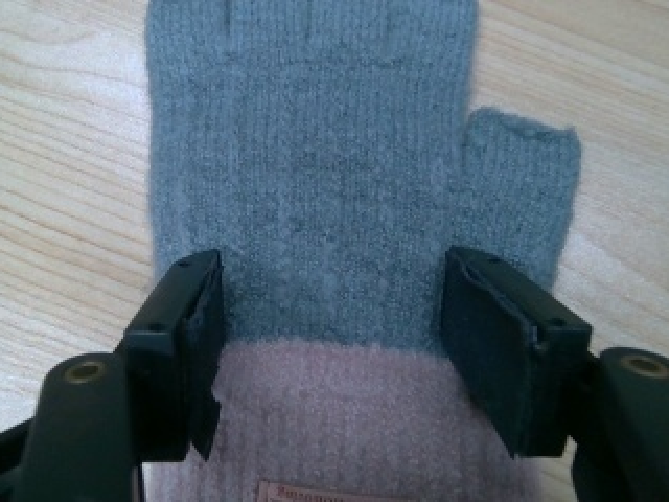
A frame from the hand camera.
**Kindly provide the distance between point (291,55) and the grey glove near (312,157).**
roughly 2.7 cm

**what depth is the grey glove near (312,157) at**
Approximately 10.0 cm.

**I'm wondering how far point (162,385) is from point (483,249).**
My estimate is 7.0 cm.

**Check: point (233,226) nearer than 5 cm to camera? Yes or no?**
no

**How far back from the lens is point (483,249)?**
Roughly 10.0 cm from the viewpoint.

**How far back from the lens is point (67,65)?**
Maybe 12.6 cm.

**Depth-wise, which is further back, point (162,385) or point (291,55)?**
Point (291,55) is more distant.

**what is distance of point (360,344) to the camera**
Maybe 9.5 cm.

